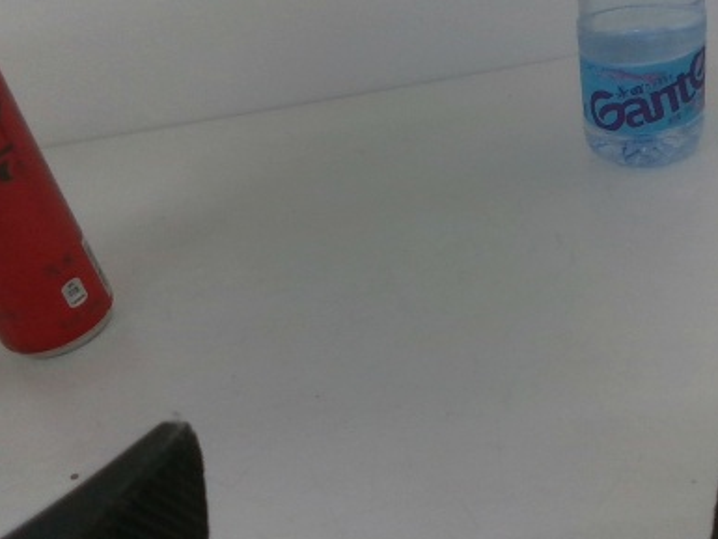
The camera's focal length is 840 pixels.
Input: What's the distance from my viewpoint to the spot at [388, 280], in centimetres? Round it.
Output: The camera is 42 centimetres from the spot at [388, 280].
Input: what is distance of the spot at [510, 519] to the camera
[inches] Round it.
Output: It's 11 inches away.
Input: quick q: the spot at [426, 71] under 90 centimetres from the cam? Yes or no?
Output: Yes.
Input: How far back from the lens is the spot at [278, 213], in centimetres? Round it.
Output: About 50 centimetres.
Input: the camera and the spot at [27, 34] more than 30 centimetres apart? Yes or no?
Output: Yes.
